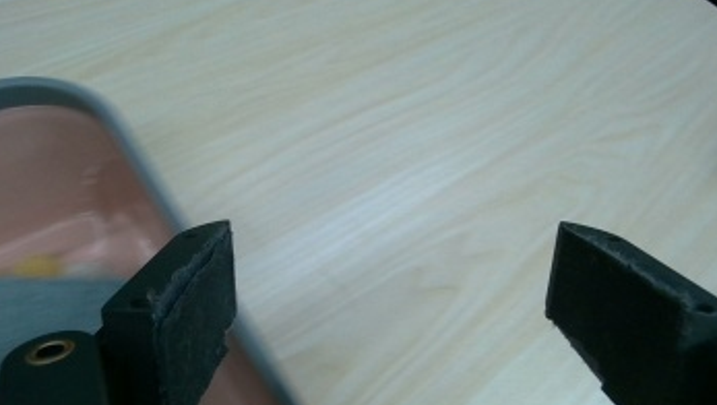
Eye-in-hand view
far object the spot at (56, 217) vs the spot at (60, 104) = The spot at (56, 217).
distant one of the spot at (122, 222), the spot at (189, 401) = The spot at (122, 222).
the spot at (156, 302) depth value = 6.4 cm.
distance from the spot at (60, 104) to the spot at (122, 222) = 7.8 cm.
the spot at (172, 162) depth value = 26.8 cm.
